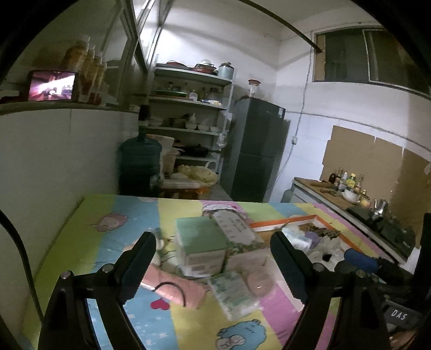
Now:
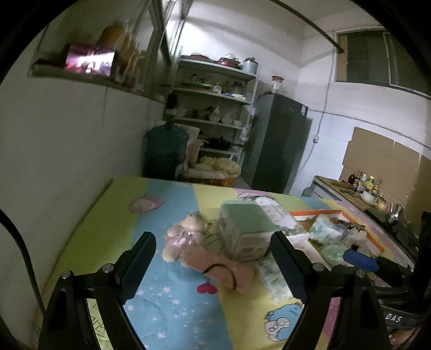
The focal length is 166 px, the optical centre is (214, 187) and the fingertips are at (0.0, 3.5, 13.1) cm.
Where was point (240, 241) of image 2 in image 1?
[189, 260]
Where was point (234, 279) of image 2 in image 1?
[184, 297]
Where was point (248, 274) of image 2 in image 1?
[200, 292]
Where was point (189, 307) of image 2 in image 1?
[143, 321]
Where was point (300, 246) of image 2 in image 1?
[261, 261]
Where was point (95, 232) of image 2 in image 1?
[66, 250]
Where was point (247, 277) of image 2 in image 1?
[198, 295]
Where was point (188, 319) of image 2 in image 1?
[141, 332]
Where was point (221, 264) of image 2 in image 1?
[171, 282]
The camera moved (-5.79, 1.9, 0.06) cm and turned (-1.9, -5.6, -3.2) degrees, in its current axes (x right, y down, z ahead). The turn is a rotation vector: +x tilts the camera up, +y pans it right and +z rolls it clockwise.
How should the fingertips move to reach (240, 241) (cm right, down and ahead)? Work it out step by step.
Match in image 1: (189, 260)
Lens distortion: too large to triangulate
Depth ~ 22.3 cm
Right of the camera ~ 3.7 cm
Down from the camera ~ 7.5 cm
Offset = (right, down, depth) - fingertips = (3.7, 7.5, 22.3) - (0.0, 3.5, 13.1) = (3.7, 4.0, 9.2) cm
Between the fingers? no
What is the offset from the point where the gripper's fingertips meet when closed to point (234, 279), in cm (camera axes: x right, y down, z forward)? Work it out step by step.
Match in image 1: (184, 297)
Lens distortion: too large to triangulate
Depth ~ 19.6 cm
Right of the camera ~ 2.7 cm
Down from the camera ~ 12.2 cm
Offset = (right, down, depth) - fingertips = (2.7, 12.2, 19.6) - (0.0, 3.5, 13.1) = (2.7, 8.7, 6.5) cm
Between the fingers? no
